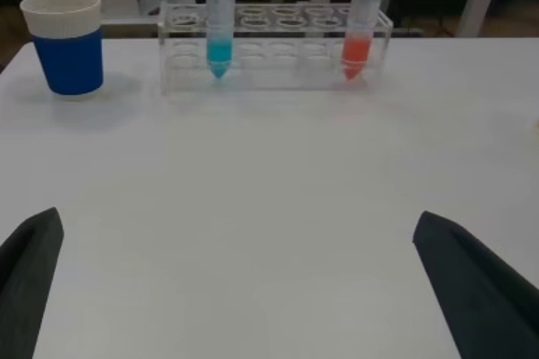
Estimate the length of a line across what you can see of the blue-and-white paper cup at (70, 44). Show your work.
Real span ≈ 6.4 cm
Edges: (35, 46), (101, 43)
Span in pixels = √((101 - 35)² + (46 - 43)²) = 66 px
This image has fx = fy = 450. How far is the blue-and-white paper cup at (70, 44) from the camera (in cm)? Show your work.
Distance = focal length · real span / span in pixels = 450 · 6.4 / 66 = 43.6 cm
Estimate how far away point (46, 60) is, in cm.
45.3
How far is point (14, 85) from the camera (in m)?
0.505
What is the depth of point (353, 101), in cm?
48.0
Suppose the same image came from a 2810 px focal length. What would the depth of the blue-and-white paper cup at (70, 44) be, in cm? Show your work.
Distance = focal length · real span / span in pixels = 2810 · 6.4 / 66 = 272.5 cm
